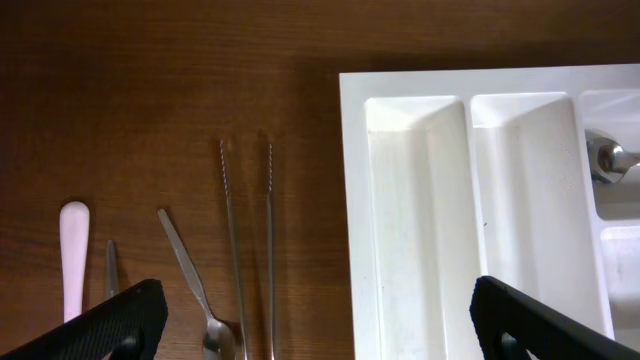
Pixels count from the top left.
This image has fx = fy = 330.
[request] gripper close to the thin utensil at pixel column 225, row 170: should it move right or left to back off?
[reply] Right.
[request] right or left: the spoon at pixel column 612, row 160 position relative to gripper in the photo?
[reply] Right.
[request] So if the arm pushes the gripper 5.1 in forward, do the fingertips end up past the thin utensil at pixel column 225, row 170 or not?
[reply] No.
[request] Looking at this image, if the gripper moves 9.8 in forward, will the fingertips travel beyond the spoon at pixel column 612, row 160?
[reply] Yes.
